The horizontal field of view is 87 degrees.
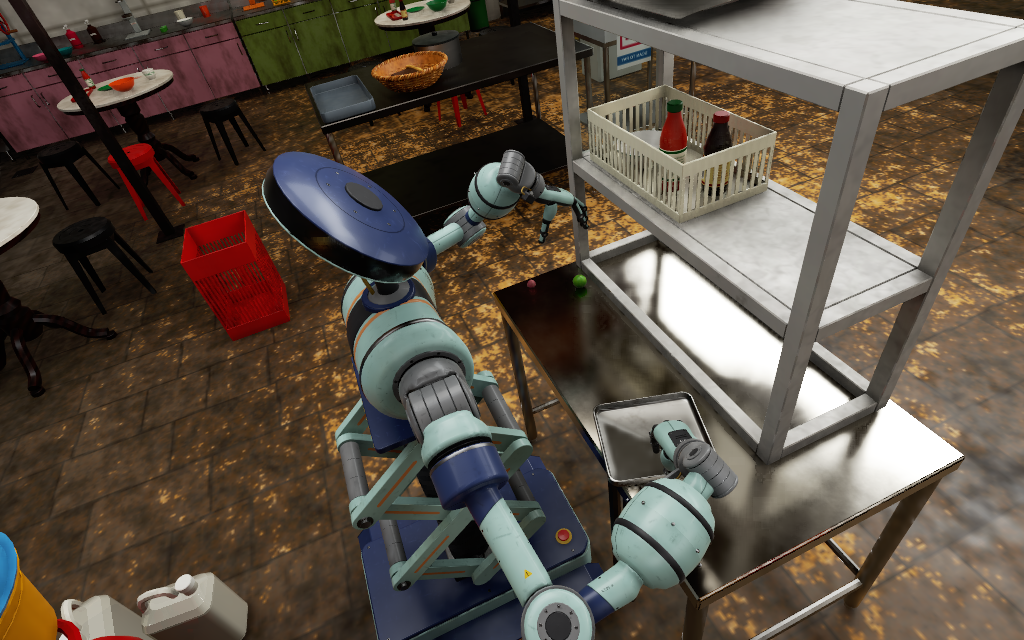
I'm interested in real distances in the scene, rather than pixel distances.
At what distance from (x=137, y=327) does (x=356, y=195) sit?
2901mm

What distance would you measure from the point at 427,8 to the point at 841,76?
15.942ft

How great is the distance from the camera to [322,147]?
469.0cm

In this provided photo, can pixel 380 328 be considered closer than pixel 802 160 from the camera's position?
Yes

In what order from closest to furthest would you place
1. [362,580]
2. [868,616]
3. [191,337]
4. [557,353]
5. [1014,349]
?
[557,353] < [868,616] < [362,580] < [1014,349] < [191,337]

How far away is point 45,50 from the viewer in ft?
9.994

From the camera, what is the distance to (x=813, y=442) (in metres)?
1.090

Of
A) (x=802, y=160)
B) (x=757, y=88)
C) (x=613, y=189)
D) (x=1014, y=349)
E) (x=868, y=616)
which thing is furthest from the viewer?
(x=757, y=88)

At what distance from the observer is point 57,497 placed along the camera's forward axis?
2.217m

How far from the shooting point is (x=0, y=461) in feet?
7.947

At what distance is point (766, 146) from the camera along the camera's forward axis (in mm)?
1088

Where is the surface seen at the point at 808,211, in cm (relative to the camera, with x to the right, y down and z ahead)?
(59.0, -21.6, 108.3)

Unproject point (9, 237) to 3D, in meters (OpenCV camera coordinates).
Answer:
(-2.212, -0.363, 2.398)

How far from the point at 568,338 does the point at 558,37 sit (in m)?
0.713

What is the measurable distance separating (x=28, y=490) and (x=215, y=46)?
16.688 ft

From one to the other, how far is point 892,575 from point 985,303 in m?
1.371

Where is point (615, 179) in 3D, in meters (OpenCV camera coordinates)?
(0.247, -0.335, 1.299)

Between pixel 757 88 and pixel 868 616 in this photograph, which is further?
pixel 757 88

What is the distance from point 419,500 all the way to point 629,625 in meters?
0.787

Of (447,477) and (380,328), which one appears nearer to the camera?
(447,477)

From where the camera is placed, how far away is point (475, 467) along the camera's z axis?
0.783 m

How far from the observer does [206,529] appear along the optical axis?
1997 mm

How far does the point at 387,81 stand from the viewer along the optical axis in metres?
2.651
